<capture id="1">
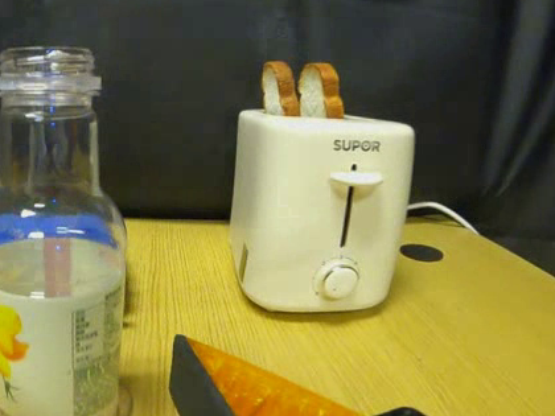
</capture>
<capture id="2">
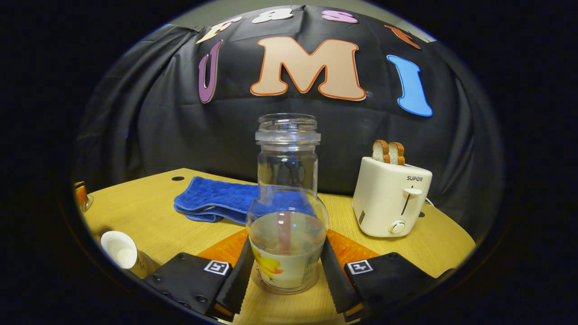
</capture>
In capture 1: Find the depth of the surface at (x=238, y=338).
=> 28.9 centimeters
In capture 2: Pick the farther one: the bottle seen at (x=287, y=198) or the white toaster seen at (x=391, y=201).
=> the white toaster
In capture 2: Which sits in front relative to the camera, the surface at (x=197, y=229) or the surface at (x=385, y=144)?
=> the surface at (x=197, y=229)
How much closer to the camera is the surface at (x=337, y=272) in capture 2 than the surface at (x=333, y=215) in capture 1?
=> 23.3 centimeters
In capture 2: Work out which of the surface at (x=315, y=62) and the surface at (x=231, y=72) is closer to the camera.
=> the surface at (x=315, y=62)
